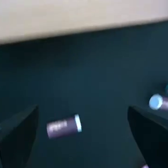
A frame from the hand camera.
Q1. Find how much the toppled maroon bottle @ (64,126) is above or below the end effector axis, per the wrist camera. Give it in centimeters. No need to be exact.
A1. Shift 11 centimeters down to line up.

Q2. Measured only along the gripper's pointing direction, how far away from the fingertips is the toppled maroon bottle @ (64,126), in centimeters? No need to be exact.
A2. 14 centimeters in the pointing direction.

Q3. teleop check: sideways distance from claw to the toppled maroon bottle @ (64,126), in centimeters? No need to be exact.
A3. 2 centimeters to the left, roughly.

